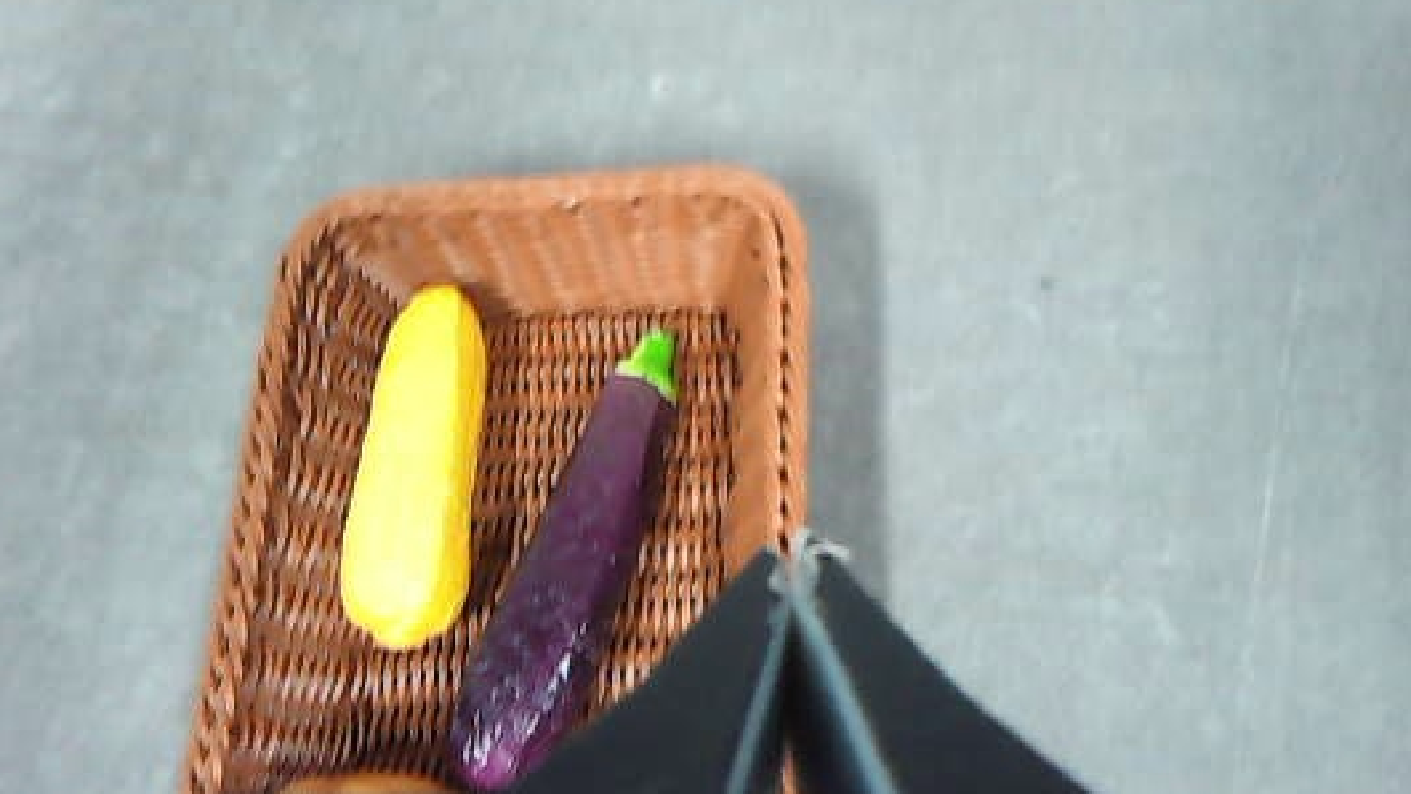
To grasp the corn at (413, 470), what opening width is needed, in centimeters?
About 4.0 centimeters
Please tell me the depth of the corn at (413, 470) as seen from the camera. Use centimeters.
About 41.2 centimeters
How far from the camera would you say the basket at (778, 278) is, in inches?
About 16.2 inches
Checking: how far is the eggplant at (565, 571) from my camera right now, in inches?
About 15.6 inches
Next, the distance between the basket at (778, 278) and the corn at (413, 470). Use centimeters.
About 14.1 centimeters
